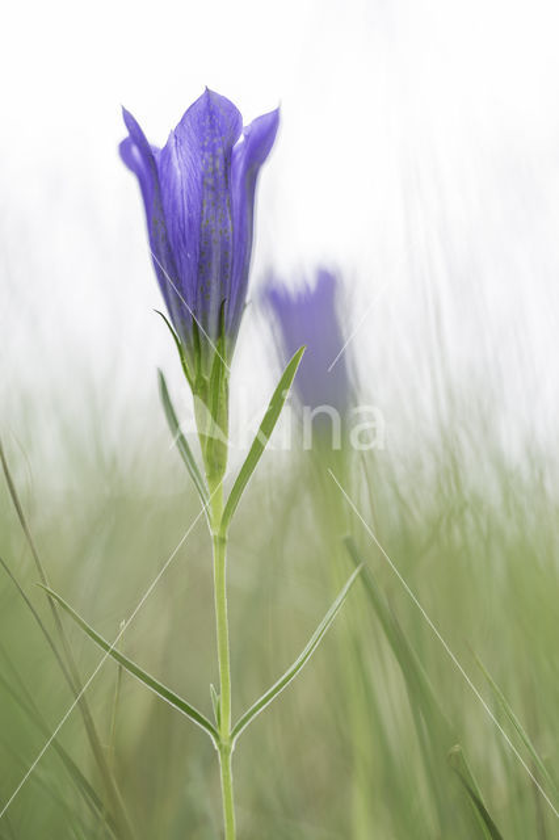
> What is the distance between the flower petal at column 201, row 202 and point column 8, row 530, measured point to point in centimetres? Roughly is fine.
12
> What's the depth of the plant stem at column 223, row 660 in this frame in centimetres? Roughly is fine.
16
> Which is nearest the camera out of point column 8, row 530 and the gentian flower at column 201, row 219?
gentian flower at column 201, row 219
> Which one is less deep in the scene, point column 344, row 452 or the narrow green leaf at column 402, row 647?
narrow green leaf at column 402, row 647
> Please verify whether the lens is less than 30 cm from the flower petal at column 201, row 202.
yes
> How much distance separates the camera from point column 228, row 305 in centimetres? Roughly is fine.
19
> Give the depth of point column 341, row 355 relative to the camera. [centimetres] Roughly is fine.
28
